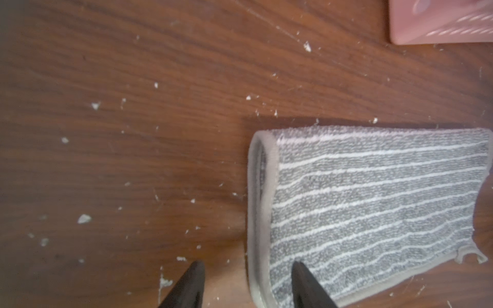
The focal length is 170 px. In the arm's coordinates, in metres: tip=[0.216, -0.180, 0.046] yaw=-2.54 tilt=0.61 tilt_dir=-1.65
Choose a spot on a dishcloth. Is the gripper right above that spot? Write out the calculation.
Dishcloth: at (373, 200)
Spot straight below the gripper: (232, 239)
Gap right in the image: about 0.122 m
Gap up in the image: about 0.017 m
Image right, in the arm's axes = (cos(yaw), sin(yaw)) = (cos(-2.54), sin(-2.54)) = (-0.824, -0.566)
Image up, in the arm's axes = (-sin(yaw), cos(yaw)) = (0.566, -0.824)
Move = gap right * image right + gap up * image up = 0.122 * (-0.824, -0.566) + 0.017 * (0.566, -0.824) = (-0.091, -0.083) m
Goal = tip + move = (0.216, -0.180) + (-0.091, -0.083) = (0.125, -0.263) m
Length of the move = sqrt((-0.091)^2 + (-0.083)^2) = 0.123 m
Lined up (within 0.02 m)? 0.123 >= 0.02, so no
